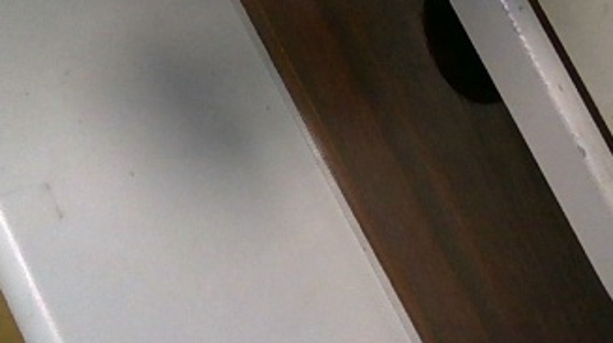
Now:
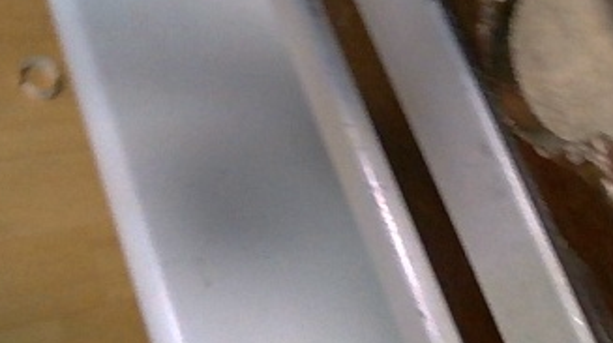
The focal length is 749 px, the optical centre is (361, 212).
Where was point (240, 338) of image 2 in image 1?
[108, 275]
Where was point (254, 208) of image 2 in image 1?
[112, 115]
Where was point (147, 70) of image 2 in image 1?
out of view
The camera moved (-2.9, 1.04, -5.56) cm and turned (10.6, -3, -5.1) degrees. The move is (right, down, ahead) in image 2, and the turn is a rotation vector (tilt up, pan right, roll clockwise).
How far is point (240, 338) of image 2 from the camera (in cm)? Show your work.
In image 1: (108, 275)
Lens distortion: small
With the camera's turn undone = (108, 275) rotated by (-10.6, 3, 5.1) degrees = (133, 394)
Disparity in x = 133 - 240 = -107 px
Pixels from centre = 133 - 361 = -228 px
Depth = (focal length * move right - pixels from centre * move ahead) / disparity = (749 * (-2.9) - (-228) * (-5.56)) / (-107) = (-2172.1 - 1267.68) / (-107) = -3439.78 / (-107) = 32.1 cm
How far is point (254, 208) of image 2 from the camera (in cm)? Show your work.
In image 1: (112, 115)
Lens distortion: small
With the camera's turn undone = (112, 115) rotated by (-10.6, 3, 5.1) degrees = (160, 235)
Disparity in x = 160 - 254 = -94 px
Pixels from centre = 160 - 361 = -201 px
Depth = (focal length * move right - pixels from centre * move ahead) / disparity = (749 * (-2.9) - (-201) * (-5.56)) / (-94) = (-2172.1 - 1117.56) / (-94) = -3289.66 / (-94) = 35.0 cm
